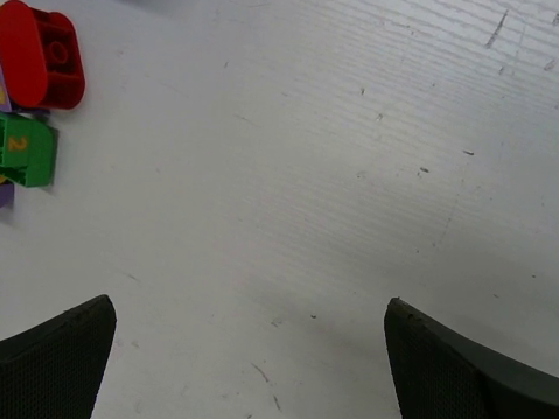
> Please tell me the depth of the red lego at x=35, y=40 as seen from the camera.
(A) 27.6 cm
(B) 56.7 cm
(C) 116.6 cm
A
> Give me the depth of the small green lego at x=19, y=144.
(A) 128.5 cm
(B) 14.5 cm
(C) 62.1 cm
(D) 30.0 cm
D
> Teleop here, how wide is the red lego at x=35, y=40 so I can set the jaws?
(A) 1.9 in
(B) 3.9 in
A
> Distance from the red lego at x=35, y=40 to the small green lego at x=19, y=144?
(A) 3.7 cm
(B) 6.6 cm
B
